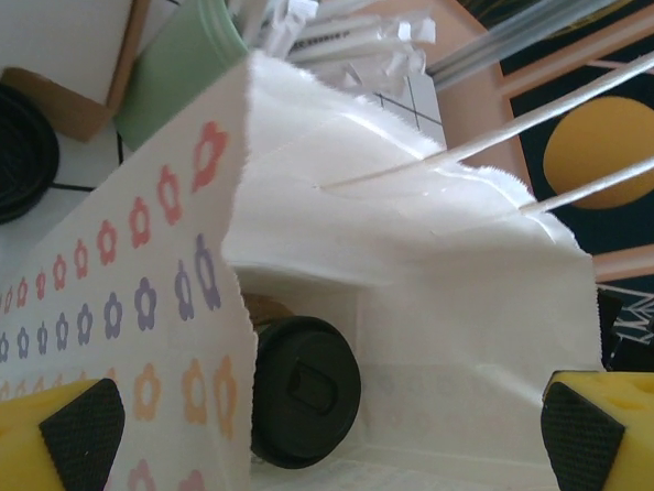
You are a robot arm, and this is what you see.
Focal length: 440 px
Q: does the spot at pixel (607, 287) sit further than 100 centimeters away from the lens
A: nope
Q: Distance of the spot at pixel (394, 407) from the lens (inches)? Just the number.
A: 10.8
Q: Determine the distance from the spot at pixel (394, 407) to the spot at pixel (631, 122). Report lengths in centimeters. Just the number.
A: 65.4
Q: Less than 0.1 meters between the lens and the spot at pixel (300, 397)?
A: nope
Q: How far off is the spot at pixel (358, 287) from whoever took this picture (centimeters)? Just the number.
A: 28.8
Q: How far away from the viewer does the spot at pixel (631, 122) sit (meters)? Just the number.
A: 0.670
